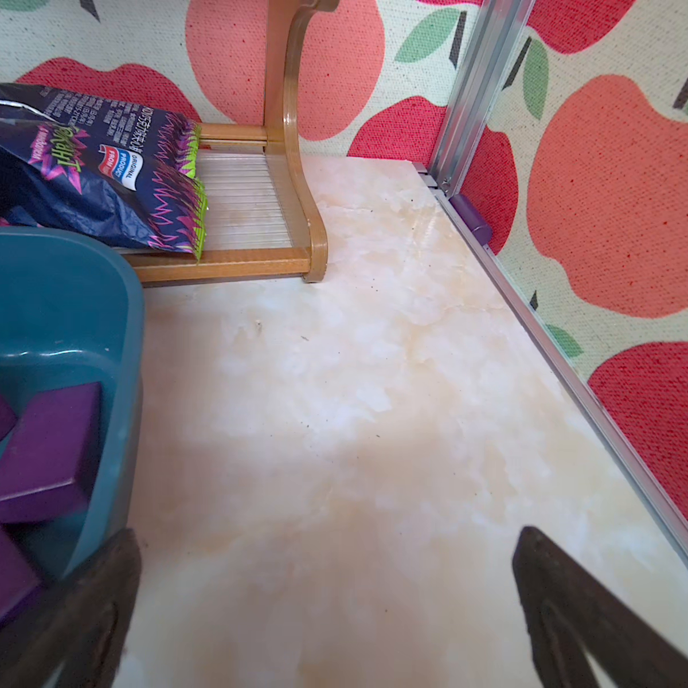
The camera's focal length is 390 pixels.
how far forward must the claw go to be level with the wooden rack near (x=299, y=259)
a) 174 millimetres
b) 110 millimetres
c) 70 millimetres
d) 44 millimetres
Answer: a)
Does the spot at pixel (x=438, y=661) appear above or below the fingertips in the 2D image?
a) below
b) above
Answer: a)
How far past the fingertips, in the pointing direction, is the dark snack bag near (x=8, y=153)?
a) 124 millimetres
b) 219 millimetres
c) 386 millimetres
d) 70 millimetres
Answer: a)
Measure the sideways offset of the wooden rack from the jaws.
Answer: 17 millimetres left.
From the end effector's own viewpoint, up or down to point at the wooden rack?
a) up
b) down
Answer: a)
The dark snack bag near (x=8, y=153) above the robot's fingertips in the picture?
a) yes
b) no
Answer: a)
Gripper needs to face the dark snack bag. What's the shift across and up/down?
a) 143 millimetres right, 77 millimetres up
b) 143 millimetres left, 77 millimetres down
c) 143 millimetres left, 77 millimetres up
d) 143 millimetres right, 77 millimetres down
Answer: c)
